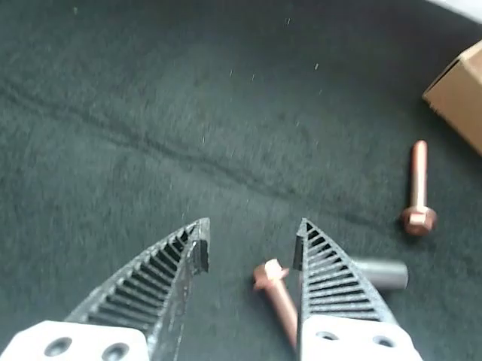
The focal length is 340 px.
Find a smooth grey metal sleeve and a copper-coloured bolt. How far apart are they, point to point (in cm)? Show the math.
Smooth grey metal sleeve: pixel (387, 274), depth ~ 18.4 cm
Copper-coloured bolt: pixel (419, 218), depth ~ 21.3 cm
Difference across the image ~ 4.2 cm
Depth difference = 21.3 - 18.4 = 2.9 cm
Straight-line distance = sqrt(difference across the image**2 + depth difference**2) = sqrt(4.2**2 + 2.9**2) = 5.1 cm
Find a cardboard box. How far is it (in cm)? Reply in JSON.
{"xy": [454, 94], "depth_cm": 26.5}
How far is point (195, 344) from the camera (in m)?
0.166
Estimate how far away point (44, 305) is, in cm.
16.0
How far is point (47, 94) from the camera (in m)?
0.215
